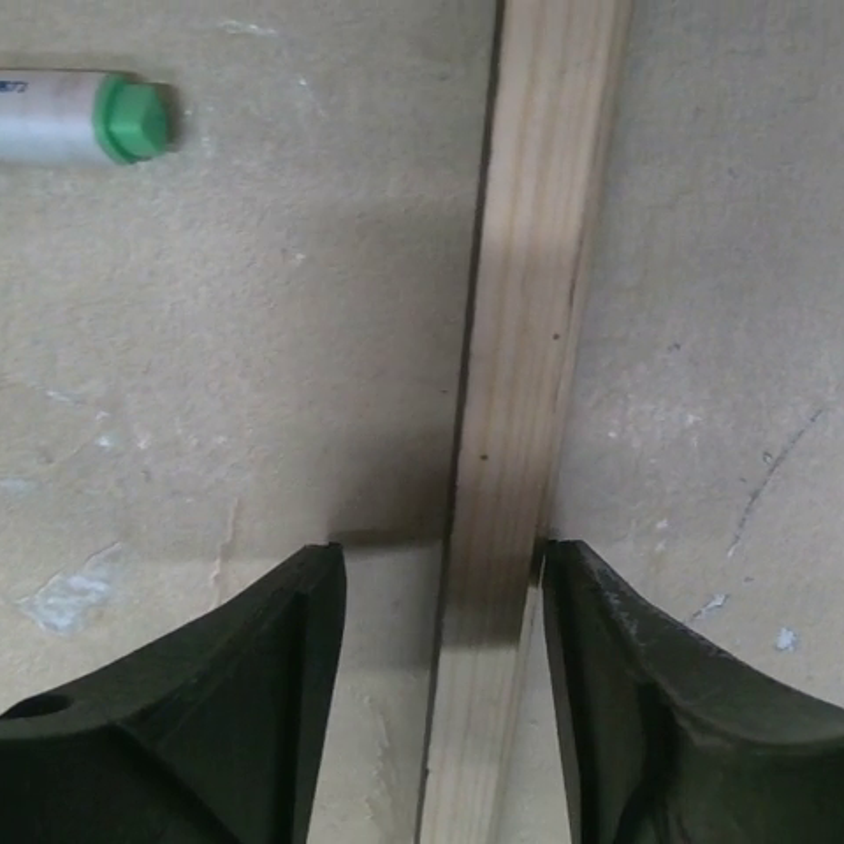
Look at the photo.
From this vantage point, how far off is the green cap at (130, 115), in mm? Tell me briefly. Relative to the camera, the green cap at (130, 115) sits at a depth of 110 mm.
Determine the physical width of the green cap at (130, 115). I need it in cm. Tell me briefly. The green cap at (130, 115) measures 1.1 cm across.
